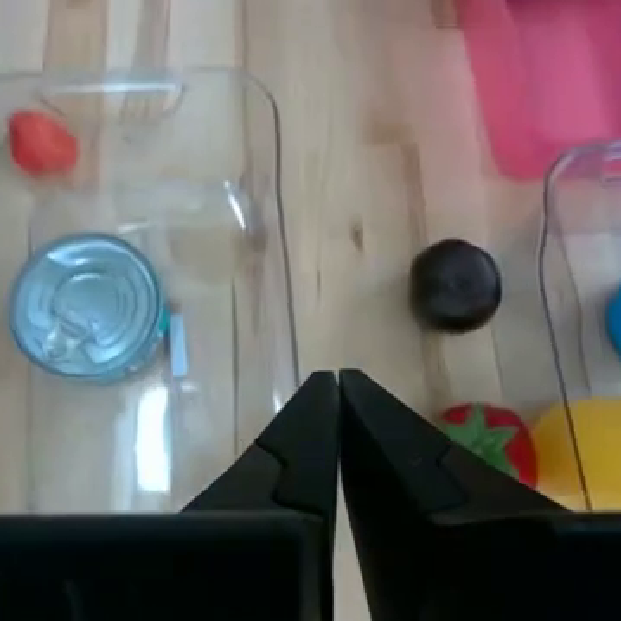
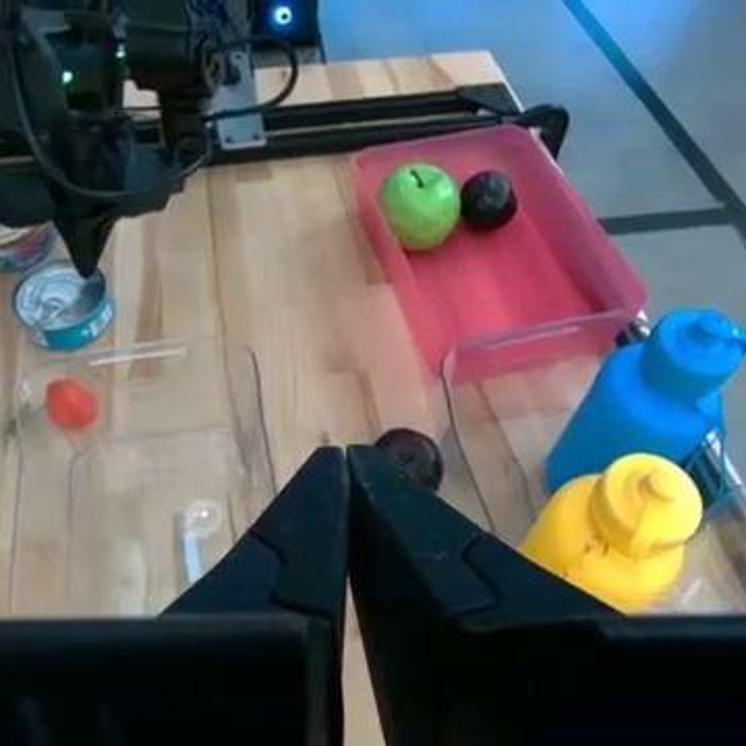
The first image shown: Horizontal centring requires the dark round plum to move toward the left.
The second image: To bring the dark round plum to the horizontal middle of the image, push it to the left.
